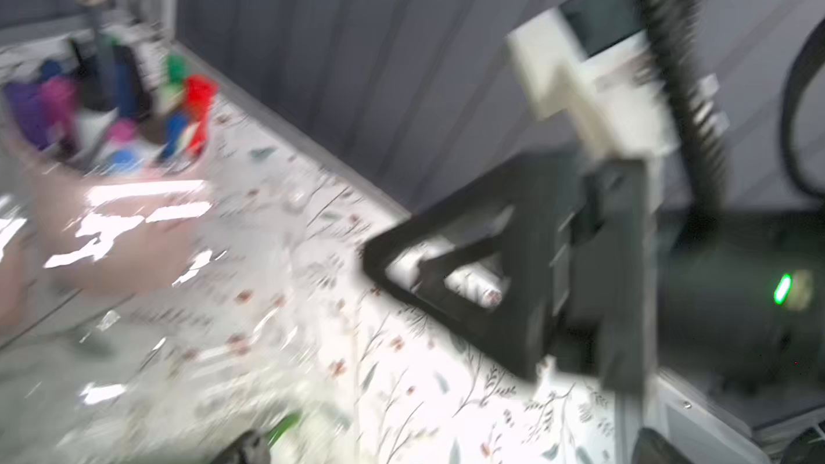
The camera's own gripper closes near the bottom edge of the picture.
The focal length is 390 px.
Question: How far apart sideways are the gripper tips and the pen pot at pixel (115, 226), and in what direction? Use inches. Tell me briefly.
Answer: Just about 8.0 inches left.

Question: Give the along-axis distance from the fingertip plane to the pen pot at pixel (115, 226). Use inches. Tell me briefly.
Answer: About 6.0 inches, forward only.

